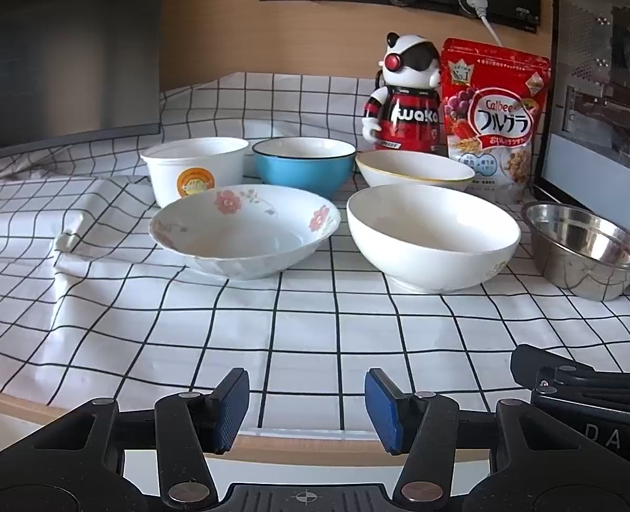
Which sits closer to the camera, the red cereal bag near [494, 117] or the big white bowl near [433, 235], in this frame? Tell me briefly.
The big white bowl is closer.

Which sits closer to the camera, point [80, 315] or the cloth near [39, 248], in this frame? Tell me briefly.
Point [80, 315] is closer.

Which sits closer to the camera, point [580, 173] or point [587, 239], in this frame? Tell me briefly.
Point [587, 239] is closer.

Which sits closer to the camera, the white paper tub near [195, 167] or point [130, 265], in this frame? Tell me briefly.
Point [130, 265] is closer.

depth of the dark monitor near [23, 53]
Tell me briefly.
48.0 cm or so.

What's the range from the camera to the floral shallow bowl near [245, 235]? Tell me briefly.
The floral shallow bowl near [245, 235] sits about 43.2 cm away.

